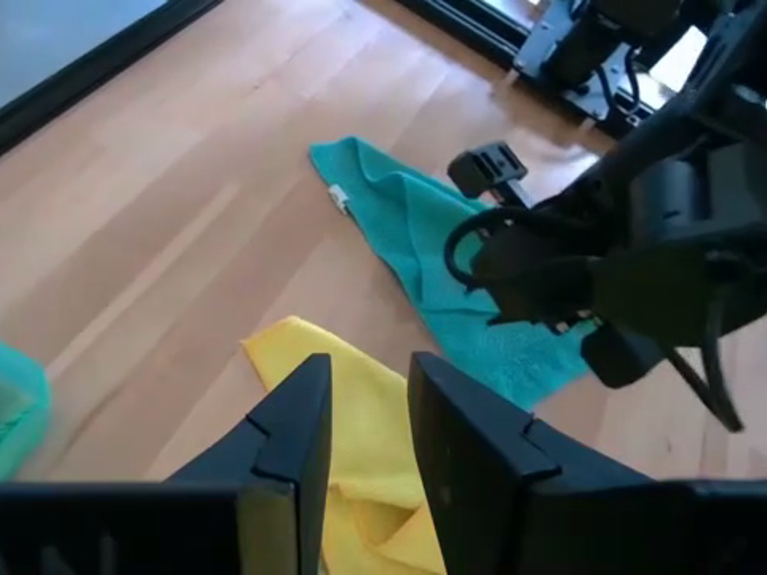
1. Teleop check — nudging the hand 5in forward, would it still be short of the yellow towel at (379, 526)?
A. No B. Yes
B
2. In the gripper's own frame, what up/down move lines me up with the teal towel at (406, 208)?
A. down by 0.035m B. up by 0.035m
A
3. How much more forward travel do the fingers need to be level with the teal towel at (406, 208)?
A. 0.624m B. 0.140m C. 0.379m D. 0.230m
C
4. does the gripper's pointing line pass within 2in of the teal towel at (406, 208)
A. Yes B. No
B
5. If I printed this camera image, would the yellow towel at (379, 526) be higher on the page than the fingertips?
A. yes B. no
B
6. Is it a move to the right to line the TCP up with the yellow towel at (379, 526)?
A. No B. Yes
B
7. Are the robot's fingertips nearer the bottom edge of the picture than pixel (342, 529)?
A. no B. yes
A
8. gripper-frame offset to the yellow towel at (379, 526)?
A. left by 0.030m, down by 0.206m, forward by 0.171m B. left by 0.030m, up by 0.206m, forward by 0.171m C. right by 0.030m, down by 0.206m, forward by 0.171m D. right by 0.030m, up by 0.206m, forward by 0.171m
C
